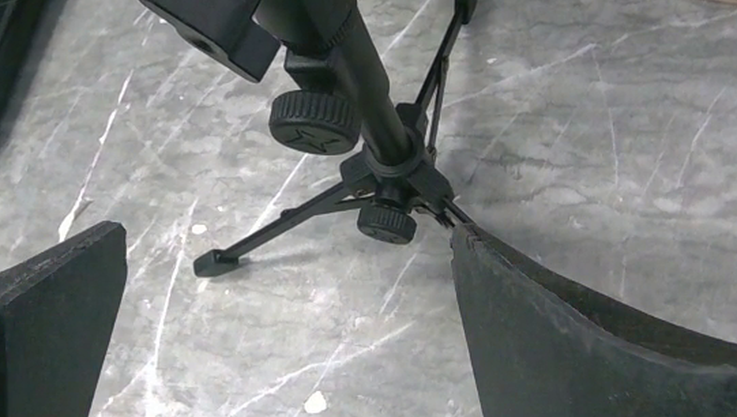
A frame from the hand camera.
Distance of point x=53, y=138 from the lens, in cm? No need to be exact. 35cm
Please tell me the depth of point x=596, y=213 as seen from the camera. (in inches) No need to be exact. 10in
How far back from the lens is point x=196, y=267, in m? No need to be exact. 0.29m
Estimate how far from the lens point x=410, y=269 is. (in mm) 275mm
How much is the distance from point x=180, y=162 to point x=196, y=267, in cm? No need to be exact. 7cm
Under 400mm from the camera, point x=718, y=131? yes
